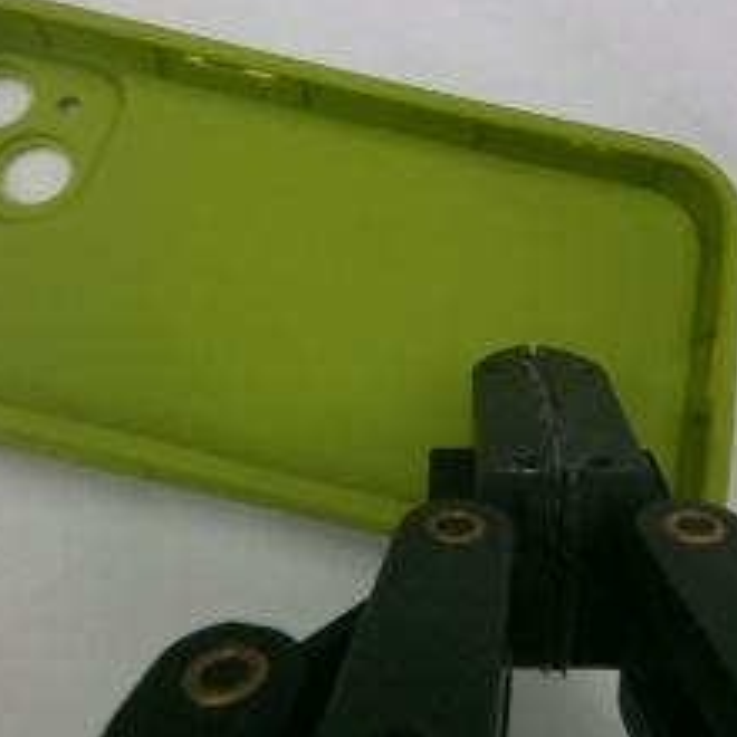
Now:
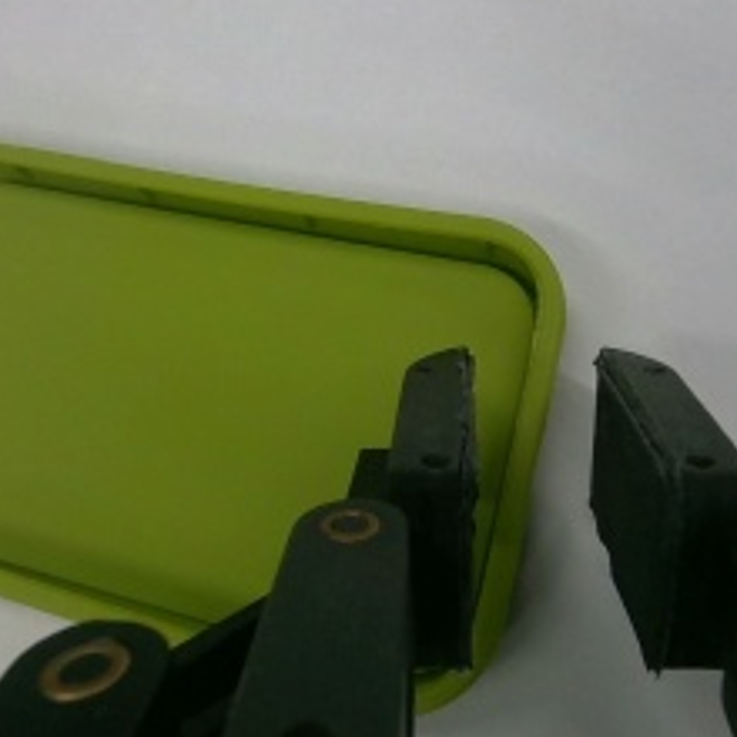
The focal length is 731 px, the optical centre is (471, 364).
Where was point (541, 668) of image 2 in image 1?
out of view
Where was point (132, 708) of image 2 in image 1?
on the gripper
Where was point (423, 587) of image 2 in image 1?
on the gripper
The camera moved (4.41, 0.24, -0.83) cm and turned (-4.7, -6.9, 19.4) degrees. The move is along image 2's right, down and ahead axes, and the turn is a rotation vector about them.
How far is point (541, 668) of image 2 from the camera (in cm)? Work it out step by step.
Match in image 1: out of view, so can't triangulate
Depth by eye ~ 11.2 cm
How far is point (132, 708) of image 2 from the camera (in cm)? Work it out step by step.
Match in image 1: it moves with the camera, so can't triangulate
Depth by eye ~ 5.1 cm
